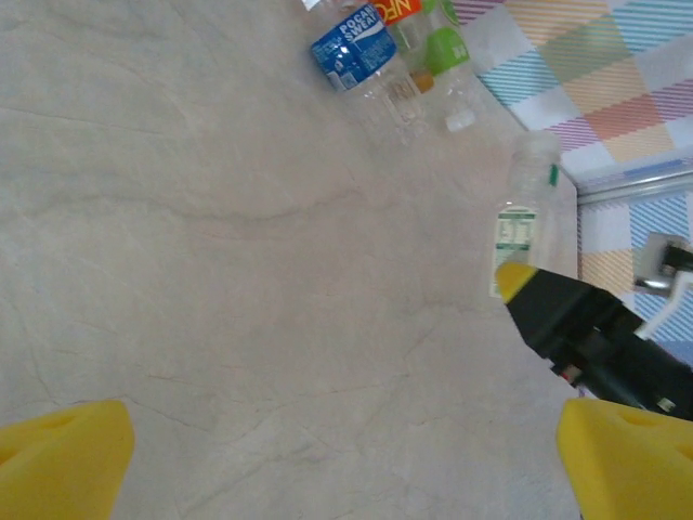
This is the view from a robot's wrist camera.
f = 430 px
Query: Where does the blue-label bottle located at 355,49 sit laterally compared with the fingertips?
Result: Maybe 1.3 cm right.
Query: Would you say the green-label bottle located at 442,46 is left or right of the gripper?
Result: Right for the green-label bottle located at 442,46.
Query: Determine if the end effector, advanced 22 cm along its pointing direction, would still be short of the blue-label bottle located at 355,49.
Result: yes
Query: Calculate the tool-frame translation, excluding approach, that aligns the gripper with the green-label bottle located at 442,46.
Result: It's 10.7 cm right and 8.1 cm up.
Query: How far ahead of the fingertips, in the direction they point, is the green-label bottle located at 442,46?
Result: About 42.7 cm, forward only.
